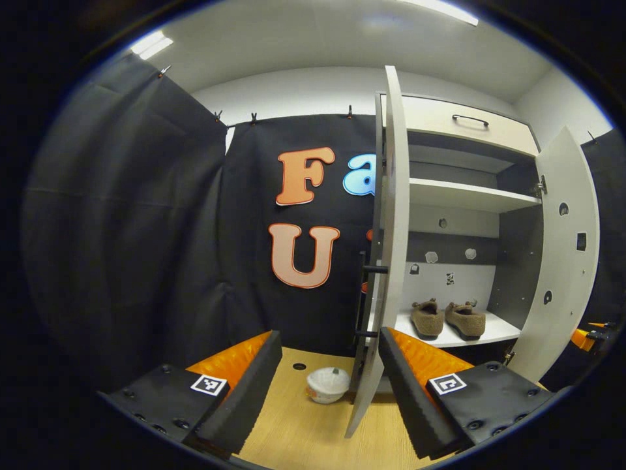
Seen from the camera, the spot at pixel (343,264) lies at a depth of 87.9 cm.
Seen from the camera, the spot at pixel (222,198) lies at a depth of 105.0 cm.
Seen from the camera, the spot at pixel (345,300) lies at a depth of 87.4 cm.
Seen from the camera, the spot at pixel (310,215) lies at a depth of 93.2 cm.
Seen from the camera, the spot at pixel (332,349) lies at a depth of 89.0 cm.
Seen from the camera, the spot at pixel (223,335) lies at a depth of 85.8 cm.
